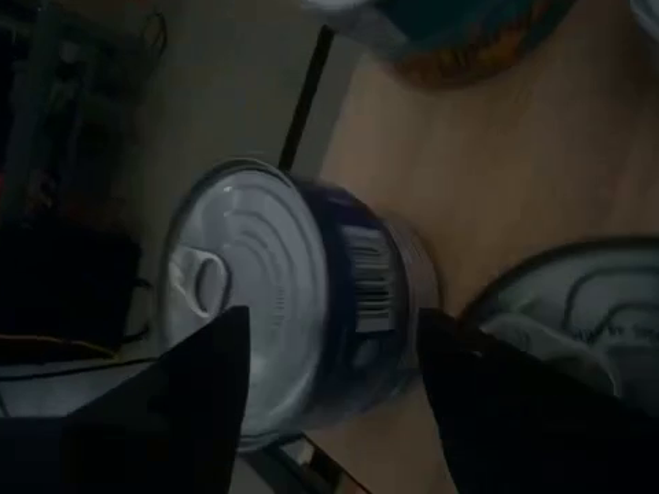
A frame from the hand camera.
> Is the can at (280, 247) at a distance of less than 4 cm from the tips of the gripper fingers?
Yes
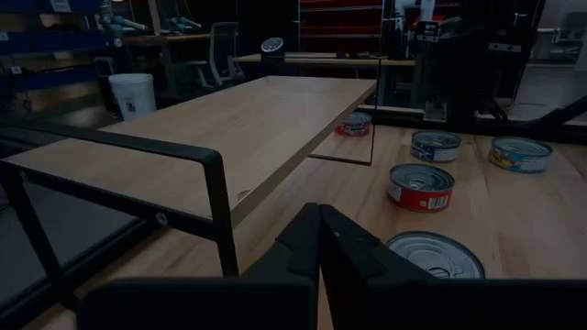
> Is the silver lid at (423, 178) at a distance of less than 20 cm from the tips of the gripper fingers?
No
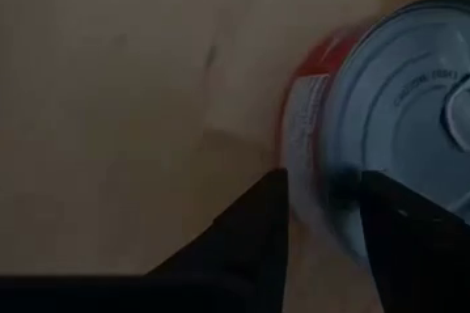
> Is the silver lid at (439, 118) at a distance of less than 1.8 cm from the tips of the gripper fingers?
No
